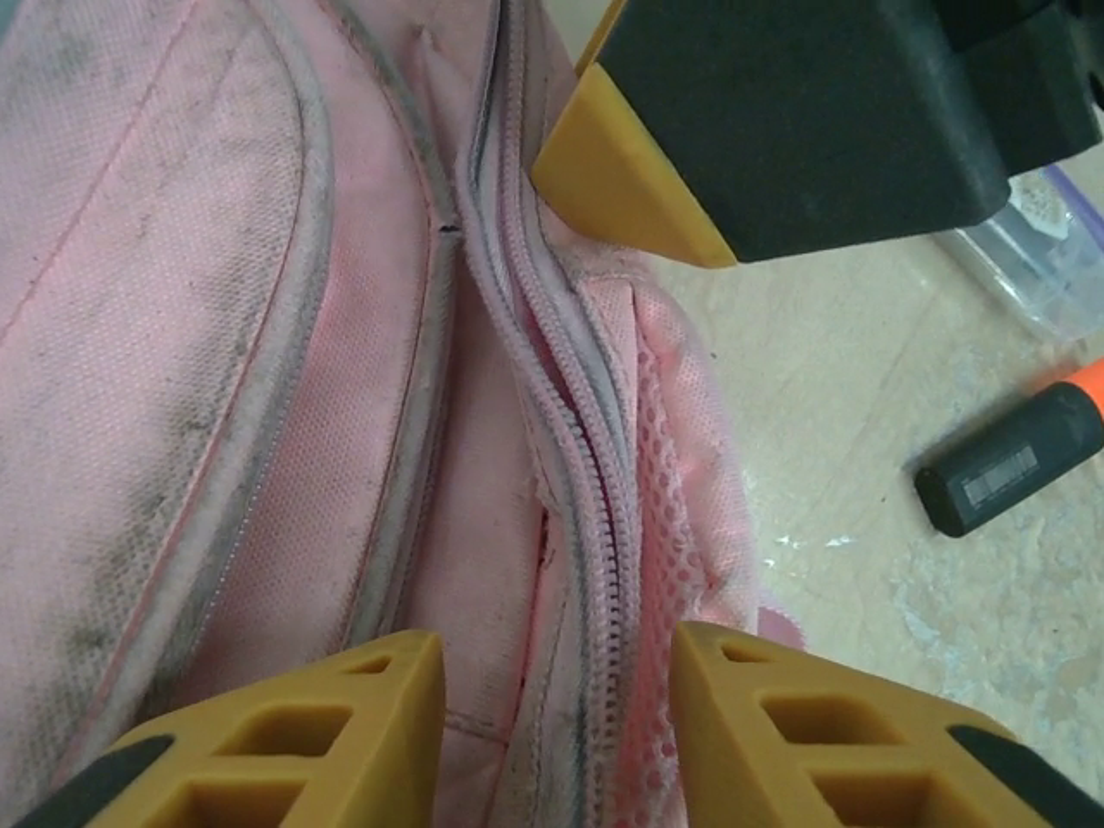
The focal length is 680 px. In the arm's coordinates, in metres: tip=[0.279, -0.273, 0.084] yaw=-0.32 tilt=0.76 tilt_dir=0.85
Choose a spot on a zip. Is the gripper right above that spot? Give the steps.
Zip: pixel (578, 432)
Going straight down, the gripper lands at: (516, 643)
Gap right in the image: about 0.004 m
Gap up in the image: about 0.032 m
Image right, in the arm's axes = (cos(yaw), sin(yaw)) = (cos(-0.32), sin(-0.32)) = (0.949, -0.315)
Image up, in the arm's axes = (-sin(yaw), cos(yaw)) = (0.315, 0.949)
Move = gap right * image right + gap up * image up = 0.004 * (0.949, -0.315) + 0.032 * (0.315, 0.949) = (0.014, 0.029) m
New position = tip + move = (0.279, -0.273) + (0.014, 0.029) = (0.293, -0.244) m
Length of the move = sqrt(0.014^2 + 0.029^2) = 0.032 m
Lined up (within 0.02 m)? 0.032 >= 0.02, so no
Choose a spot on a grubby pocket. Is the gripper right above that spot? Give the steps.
Grubby pocket: pixel (156, 344)
Going straight down, the gripper lands at: (516, 643)
Gap right in the image: about -0.054 m
Gap up in the image: about 0.040 m
Image right, in the arm's axes = (cos(yaw), sin(yaw)) = (cos(-0.32), sin(-0.32)) = (0.949, -0.315)
Image up, in the arm's axes = (-sin(yaw), cos(yaw)) = (0.315, 0.949)
Move = gap right * image right + gap up * image up = -0.054 * (0.949, -0.315) + 0.040 * (0.315, 0.949) = (-0.039, 0.055) m
New position = tip + move = (0.279, -0.273) + (-0.039, 0.055) = (0.240, -0.218) m
Length of the move = sqrt((-0.039)^2 + 0.055^2) = 0.067 m
Lined up (within 0.02 m)? 0.067 >= 0.02, so no
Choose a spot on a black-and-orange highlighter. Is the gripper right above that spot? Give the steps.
Black-and-orange highlighter: pixel (1015, 451)
Going straight down, the gripper lands at: (516, 643)
Gap right in the image: about 0.178 m
Gap up in the image: about 0.047 m
Image right, in the arm's axes = (cos(yaw), sin(yaw)) = (cos(-0.32), sin(-0.32)) = (0.949, -0.315)
Image up, in the arm's axes = (-sin(yaw), cos(yaw)) = (0.315, 0.949)
Move = gap right * image right + gap up * image up = 0.178 * (0.949, -0.315) + 0.047 * (0.315, 0.949) = (0.184, -0.011) m
New position = tip + move = (0.279, -0.273) + (0.184, -0.011) = (0.463, -0.284) m
Length of the move = sqrt(0.184^2 + (-0.011)^2) = 0.184 m
Lined up (within 0.02 m)? 0.184 >= 0.02, so no
